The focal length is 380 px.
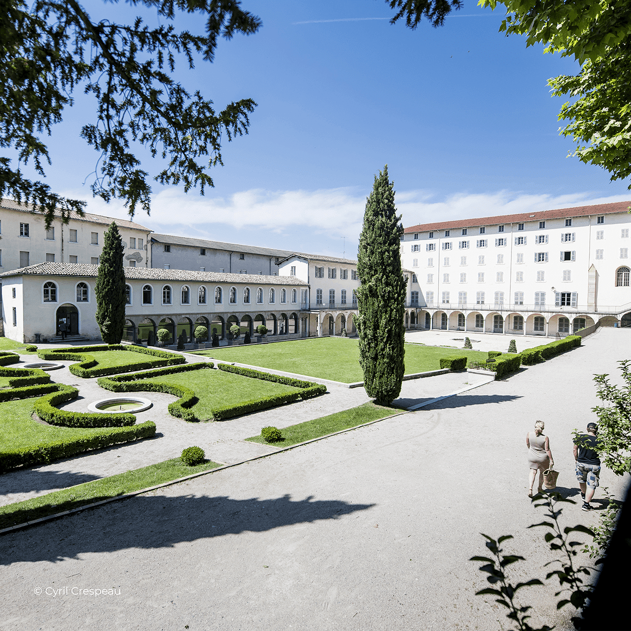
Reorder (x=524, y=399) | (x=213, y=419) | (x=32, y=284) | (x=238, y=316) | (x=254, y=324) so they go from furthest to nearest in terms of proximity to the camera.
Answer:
(x=254, y=324) > (x=238, y=316) > (x=32, y=284) > (x=524, y=399) > (x=213, y=419)

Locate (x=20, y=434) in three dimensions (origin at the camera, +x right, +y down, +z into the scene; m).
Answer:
(-8.64, 3.50, 11.14)

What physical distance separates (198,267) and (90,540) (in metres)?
42.6

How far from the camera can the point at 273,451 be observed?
389 inches

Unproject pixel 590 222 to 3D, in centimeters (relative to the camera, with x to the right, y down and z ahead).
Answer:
(2971, -1005, 4112)

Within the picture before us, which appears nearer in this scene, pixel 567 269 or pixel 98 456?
pixel 98 456

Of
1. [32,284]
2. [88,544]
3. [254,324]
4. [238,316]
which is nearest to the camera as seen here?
[88,544]

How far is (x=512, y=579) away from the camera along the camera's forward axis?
5141 millimetres

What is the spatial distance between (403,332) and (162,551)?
36.2ft

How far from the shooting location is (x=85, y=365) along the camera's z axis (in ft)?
64.6

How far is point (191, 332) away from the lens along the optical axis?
33469mm

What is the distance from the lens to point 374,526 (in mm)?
6430

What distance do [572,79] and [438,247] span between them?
45.8m

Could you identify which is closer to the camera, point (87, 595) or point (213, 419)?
point (87, 595)

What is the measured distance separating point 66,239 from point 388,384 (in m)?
39.4

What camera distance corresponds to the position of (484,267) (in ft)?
158

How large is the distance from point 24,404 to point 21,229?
29149mm

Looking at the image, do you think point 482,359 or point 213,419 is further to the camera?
point 482,359

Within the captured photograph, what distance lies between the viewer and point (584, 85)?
24.8 ft

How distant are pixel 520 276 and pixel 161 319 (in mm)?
40307

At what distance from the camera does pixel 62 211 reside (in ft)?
14.9

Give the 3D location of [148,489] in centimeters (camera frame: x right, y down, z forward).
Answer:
(-342, 357, 780)

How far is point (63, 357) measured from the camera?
73.6 ft
